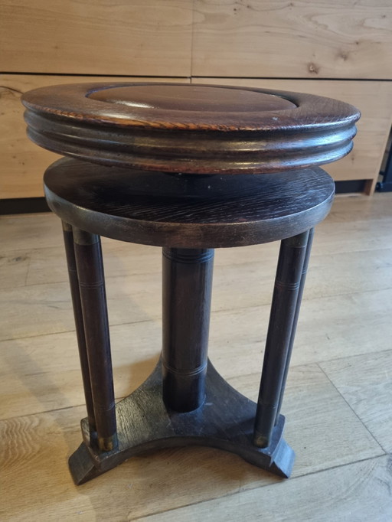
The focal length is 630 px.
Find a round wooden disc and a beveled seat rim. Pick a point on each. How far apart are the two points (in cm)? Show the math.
Round wooden disc: pixel (191, 126), depth ~ 61.8 cm
Beveled seat rim: pixel (183, 121), depth ~ 62.6 cm
Offset across the image ~ 1.0 cm
Depth offset = 62.6 - 61.8 = 0.8 cm
Distance = sqrt(offset across the image**2 + depth offset**2) = sqrt(1.0**2 + 0.8**2) = 1.3 cm
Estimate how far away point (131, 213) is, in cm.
70.0
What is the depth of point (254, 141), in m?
0.636
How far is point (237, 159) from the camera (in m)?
0.641
